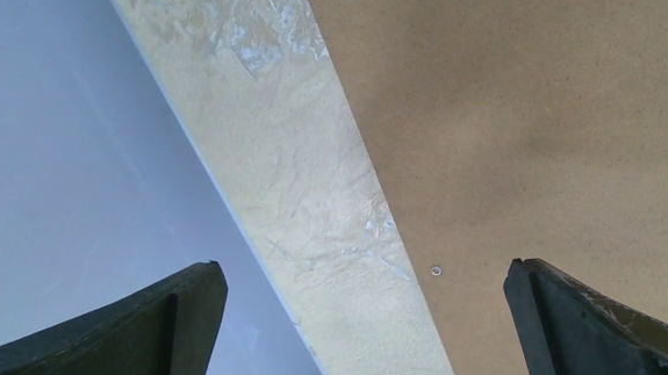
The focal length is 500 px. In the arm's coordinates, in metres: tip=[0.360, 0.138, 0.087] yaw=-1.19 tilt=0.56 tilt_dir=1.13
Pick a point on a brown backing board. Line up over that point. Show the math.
Brown backing board: pixel (608, 59)
Spot straight below the gripper: (443, 182)
Offset right in the picture ≈ 0.055 m
Offset up in the picture ≈ 0.054 m
Picture right, in the arm's axes = (cos(yaw), sin(yaw)) = (cos(-1.19), sin(-1.19)) = (0.372, -0.928)
Picture up, in the arm's axes = (-sin(yaw), cos(yaw)) = (0.928, 0.372)
Move = offset right × picture right + offset up × picture up = 0.055 × (0.372, -0.928) + 0.054 × (0.928, 0.372) = (0.071, -0.031) m
Goal = tip + move = (0.360, 0.138) + (0.071, -0.031) = (0.431, 0.107) m
Distance to move = √(0.071² + (-0.031)²) = 0.077 m
Already lined up (within 0.02 m)? 0.077 ≥ 0.02, so no
